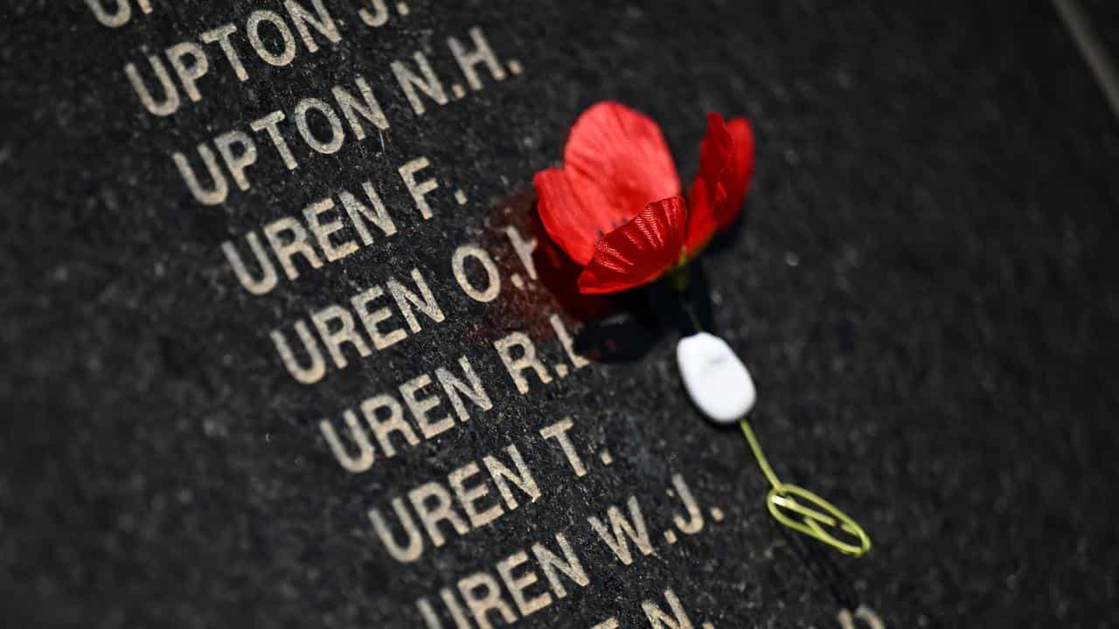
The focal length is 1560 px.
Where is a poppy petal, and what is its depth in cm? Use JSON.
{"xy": [708, 183], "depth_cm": 29.4}
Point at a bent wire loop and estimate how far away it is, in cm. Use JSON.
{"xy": [804, 512], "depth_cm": 31.8}
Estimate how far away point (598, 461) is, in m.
0.310
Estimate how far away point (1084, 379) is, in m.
0.350
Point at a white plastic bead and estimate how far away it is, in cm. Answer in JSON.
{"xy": [715, 377], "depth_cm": 31.7}
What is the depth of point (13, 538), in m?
0.276
